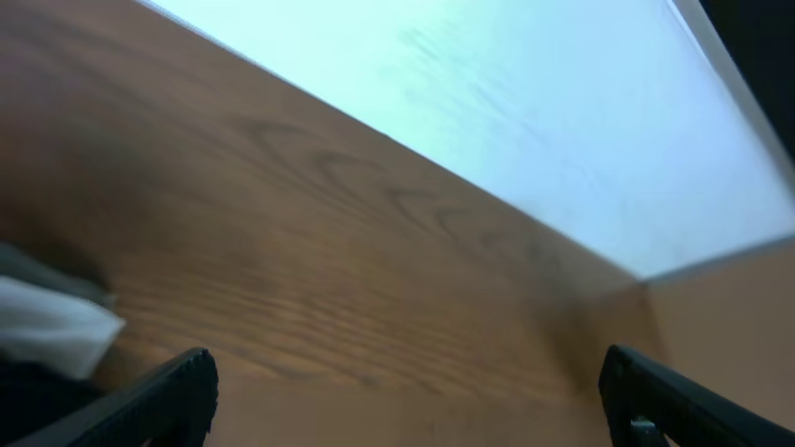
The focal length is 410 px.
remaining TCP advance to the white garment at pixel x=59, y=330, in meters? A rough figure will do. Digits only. 0.12
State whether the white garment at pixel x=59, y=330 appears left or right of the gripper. left
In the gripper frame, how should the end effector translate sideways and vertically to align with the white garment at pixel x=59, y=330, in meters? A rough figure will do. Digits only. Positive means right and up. [-0.21, -0.09]
